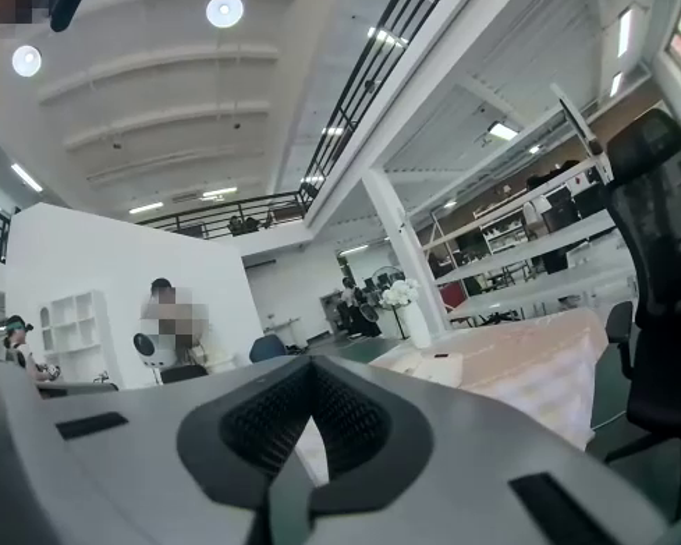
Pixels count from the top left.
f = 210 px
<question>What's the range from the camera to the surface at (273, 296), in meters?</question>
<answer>About 5.235 m</answer>
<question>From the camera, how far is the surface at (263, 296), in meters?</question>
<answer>About 5.132 m</answer>
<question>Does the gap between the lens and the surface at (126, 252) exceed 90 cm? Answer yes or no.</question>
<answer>Yes</answer>
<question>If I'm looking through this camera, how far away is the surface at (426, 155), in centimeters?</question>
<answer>About 318.4 cm</answer>
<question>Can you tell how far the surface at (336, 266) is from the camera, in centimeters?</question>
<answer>About 610.3 cm</answer>
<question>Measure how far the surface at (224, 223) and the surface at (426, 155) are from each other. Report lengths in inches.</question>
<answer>About 186.8 in</answer>
